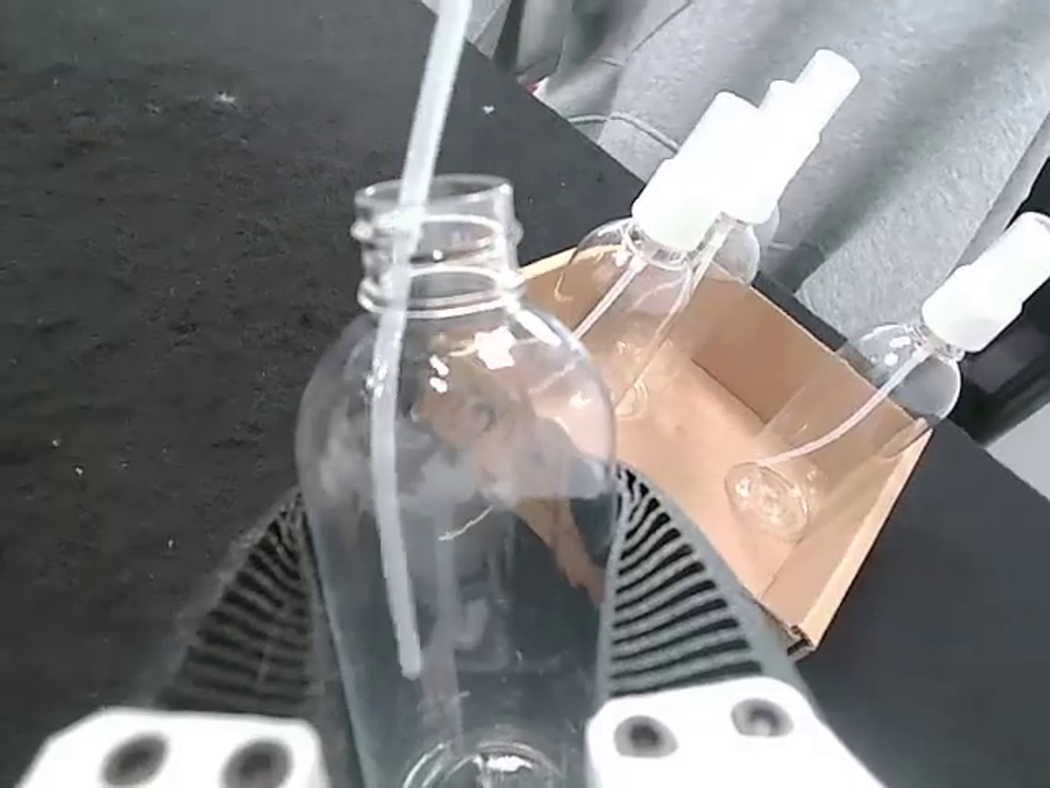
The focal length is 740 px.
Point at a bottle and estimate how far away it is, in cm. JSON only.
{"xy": [888, 386], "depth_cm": 26.8}
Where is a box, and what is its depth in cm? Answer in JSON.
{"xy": [698, 427], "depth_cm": 33.6}
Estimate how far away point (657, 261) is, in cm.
23.1
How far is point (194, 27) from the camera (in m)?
0.421
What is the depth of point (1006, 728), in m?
0.286
